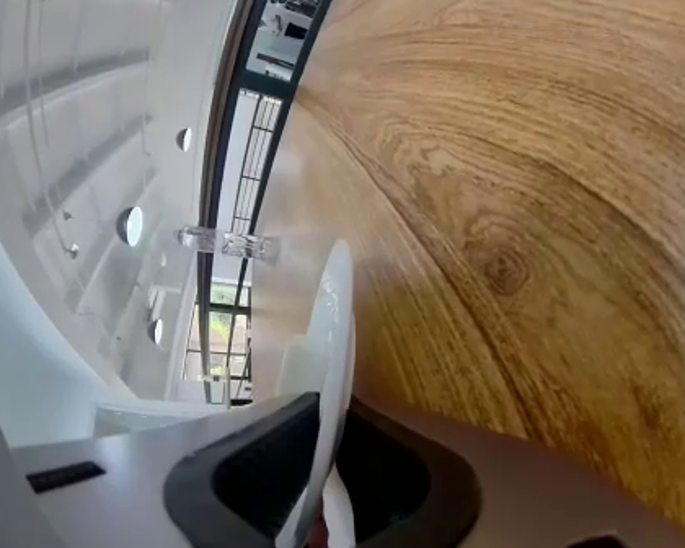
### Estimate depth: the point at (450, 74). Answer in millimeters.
Estimated at 100 mm.

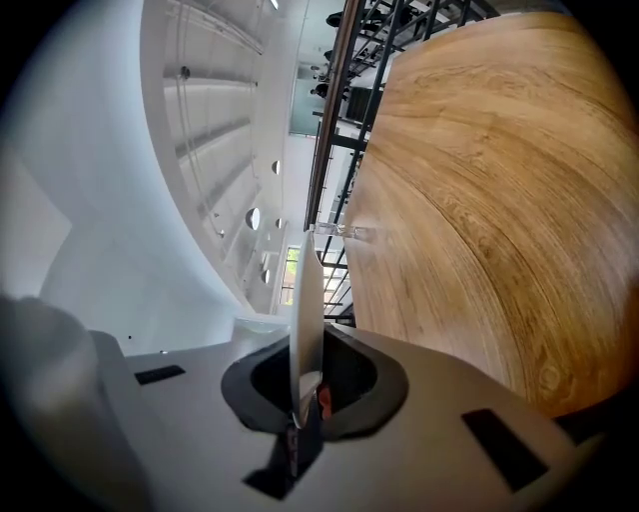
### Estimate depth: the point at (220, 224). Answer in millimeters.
Estimated at 2998 mm.

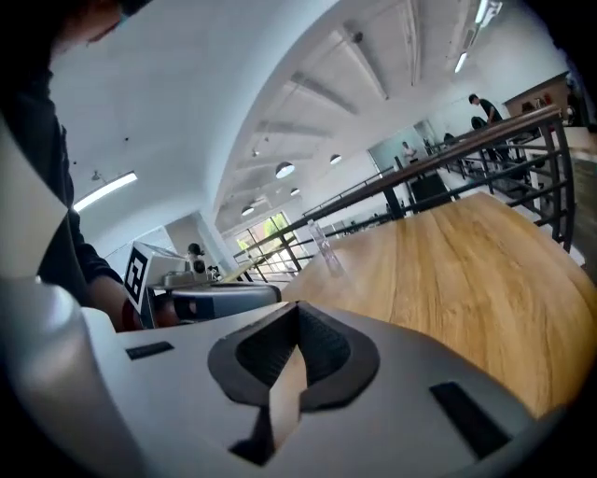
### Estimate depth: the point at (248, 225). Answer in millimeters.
Estimated at 5036 mm.

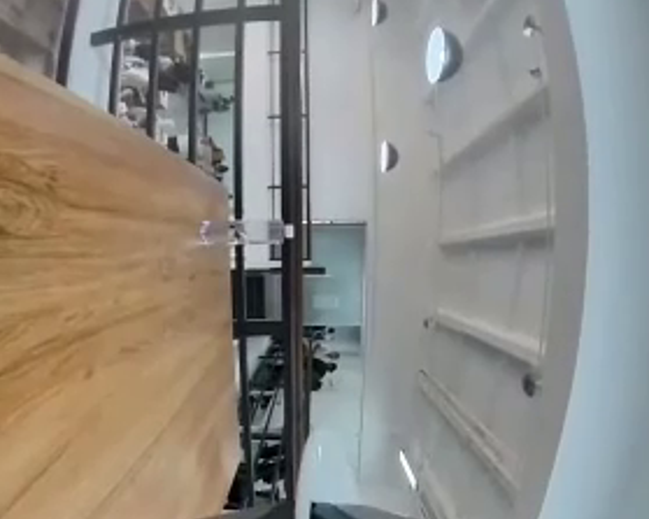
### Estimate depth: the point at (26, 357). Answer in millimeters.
Estimated at 251 mm.

